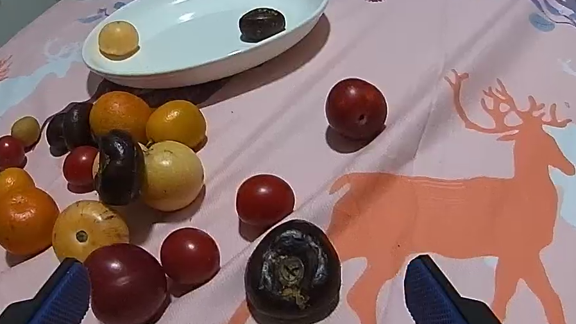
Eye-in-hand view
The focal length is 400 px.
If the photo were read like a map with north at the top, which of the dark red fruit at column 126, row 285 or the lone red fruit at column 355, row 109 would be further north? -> The lone red fruit
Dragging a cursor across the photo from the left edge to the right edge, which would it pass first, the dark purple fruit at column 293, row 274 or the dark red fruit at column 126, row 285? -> The dark red fruit
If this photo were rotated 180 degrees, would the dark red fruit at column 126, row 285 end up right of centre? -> Yes
